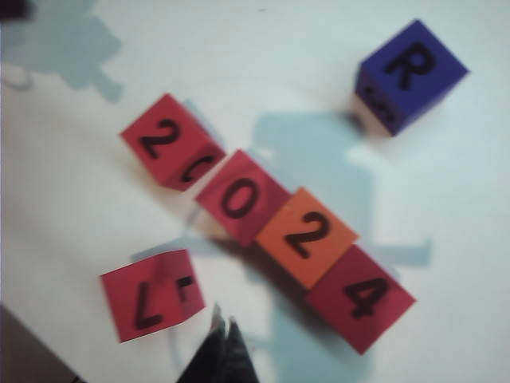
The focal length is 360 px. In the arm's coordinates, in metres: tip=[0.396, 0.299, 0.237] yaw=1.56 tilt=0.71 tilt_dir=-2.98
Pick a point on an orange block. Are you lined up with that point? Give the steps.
Orange block: pixel (305, 237)
Spot straight below the gripper: (288, 274)
Gap right in the image ≈ 0.016 m
Gap up in the image ≈ 0.028 m
Image right, in the arm's axes = (cos(yaw), sin(yaw)) = (cos(1.56), sin(1.56)) = (0.011, 1.000)
Image up, in the arm's axes = (-sin(yaw), cos(yaw)) = (-1.000, 0.011)
Move = gap right × image right + gap up × image up = 0.016 × (0.011, 1.000) + 0.028 × (-1.000, 0.011) = (-0.028, 0.016) m
New position = tip + move = (0.396, 0.299) + (-0.028, 0.016) = (0.368, 0.315) m
Distance to move = √((-0.028)² + 0.016²) = 0.032 m
Lined up (within 0.02 m)? 0.032 ≥ 0.02, so no
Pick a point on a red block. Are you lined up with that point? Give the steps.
Red block: pixel (176, 149)
Spot straight below the gripper: (288, 274)
Gap right in the image ≈ -0.078 m
Gap up in the image ≈ 0.089 m
Image right, in the arm's axes = (cos(yaw), sin(yaw)) = (cos(1.56), sin(1.56)) = (0.011, 1.000)
Image up, in the arm's axes = (-sin(yaw), cos(yaw)) = (-1.000, 0.011)
Move = gap right × image right + gap up × image up = -0.078 × (0.011, 1.000) + 0.089 × (-1.000, 0.011) = (-0.090, -0.077) m
New position = tip + move = (0.396, 0.299) + (-0.090, -0.077) = (0.306, 0.222) m
Distance to move = √((-0.090)² + (-0.077)²) = 0.118 m
Lined up (within 0.02 m)? 0.118 ≥ 0.02, so no
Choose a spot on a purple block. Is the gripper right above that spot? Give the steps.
Purple block: pixel (413, 69)
Spot straight below the gripper: (288, 274)
Gap right in the image ≈ 0.086 m
Gap up in the image ≈ 0.140 m
Image right, in the arm's axes = (cos(yaw), sin(yaw)) = (cos(1.56), sin(1.56)) = (0.011, 1.000)
Image up, in the arm's axes = (-sin(yaw), cos(yaw)) = (-1.000, 0.011)
Move = gap right × image right + gap up × image up = 0.086 × (0.011, 1.000) + 0.140 × (-1.000, 0.011) = (-0.139, 0.088) m
New position = tip + move = (0.396, 0.299) + (-0.139, 0.088) = (0.257, 0.387) m
Distance to move = √((-0.139)² + 0.088²) = 0.165 m
Lined up (within 0.02 m)? 0.165 ≥ 0.02, so no
